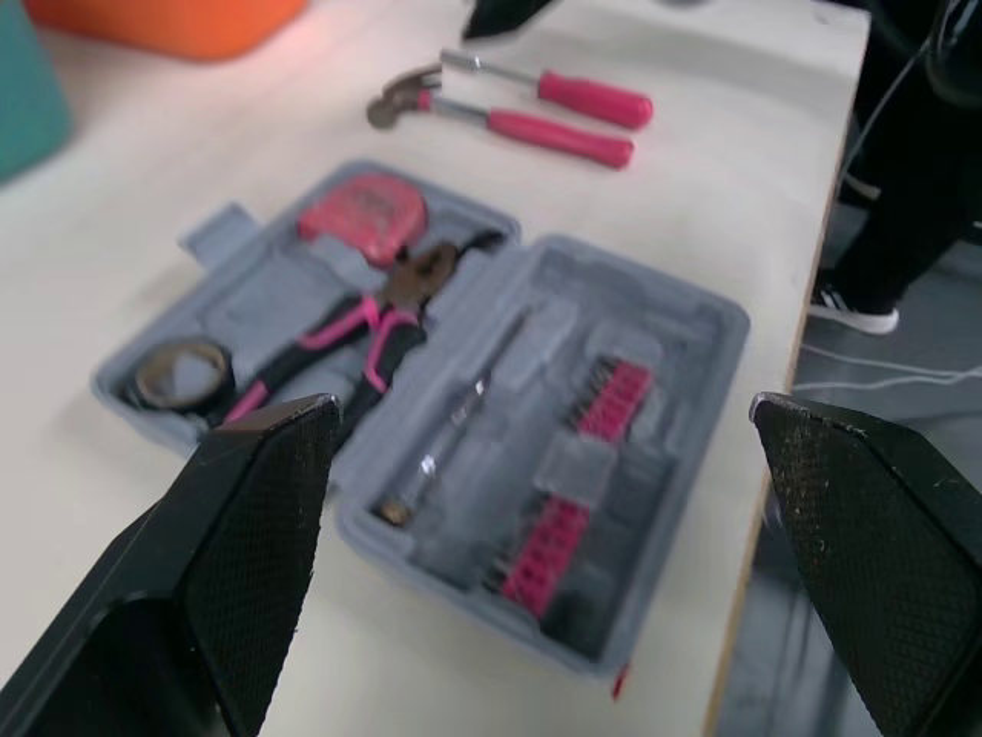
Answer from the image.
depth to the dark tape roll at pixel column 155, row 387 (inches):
11
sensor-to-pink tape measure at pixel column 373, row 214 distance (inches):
13
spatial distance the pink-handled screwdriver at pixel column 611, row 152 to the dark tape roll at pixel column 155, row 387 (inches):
12
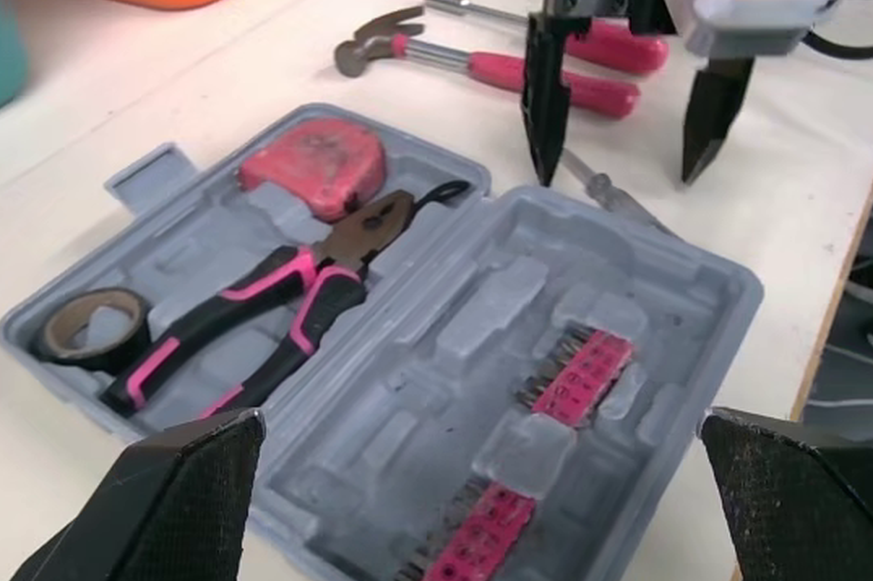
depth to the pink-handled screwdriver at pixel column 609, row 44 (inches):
16
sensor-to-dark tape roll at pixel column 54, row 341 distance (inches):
10
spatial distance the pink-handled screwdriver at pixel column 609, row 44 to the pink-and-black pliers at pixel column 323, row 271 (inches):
10
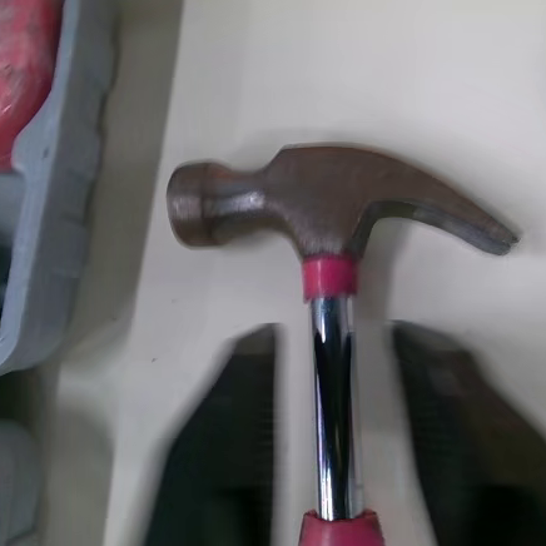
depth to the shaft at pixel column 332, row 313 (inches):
4
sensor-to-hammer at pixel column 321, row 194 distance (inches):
4
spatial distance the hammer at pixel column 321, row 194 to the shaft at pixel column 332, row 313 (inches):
1
